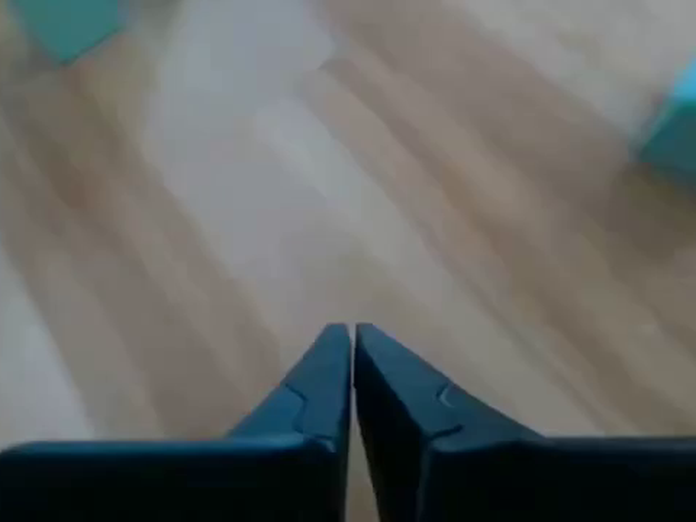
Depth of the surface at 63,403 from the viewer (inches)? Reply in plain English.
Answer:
The surface at 63,403 lies at roughly 5.0 in from the camera.
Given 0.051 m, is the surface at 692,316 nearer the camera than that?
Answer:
Nope
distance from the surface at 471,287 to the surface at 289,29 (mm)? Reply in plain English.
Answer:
The direct distance between the surface at 471,287 and the surface at 289,29 works out to 111 mm.
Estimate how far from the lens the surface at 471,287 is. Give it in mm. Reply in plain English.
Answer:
The range from the camera to the surface at 471,287 is 130 mm.
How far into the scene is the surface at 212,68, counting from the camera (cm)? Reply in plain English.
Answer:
The surface at 212,68 lies at roughly 16.4 cm from the camera.
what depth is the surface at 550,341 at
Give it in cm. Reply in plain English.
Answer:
Looking through the camera, the surface at 550,341 is about 12.3 cm away.
